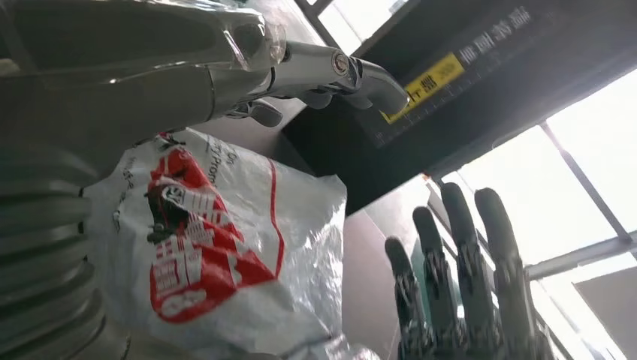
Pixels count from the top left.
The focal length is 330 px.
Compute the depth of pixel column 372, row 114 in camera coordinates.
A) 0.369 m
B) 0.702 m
A
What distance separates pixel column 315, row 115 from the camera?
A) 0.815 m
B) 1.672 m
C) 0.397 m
C
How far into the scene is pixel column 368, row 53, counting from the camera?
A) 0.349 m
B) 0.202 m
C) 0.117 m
A
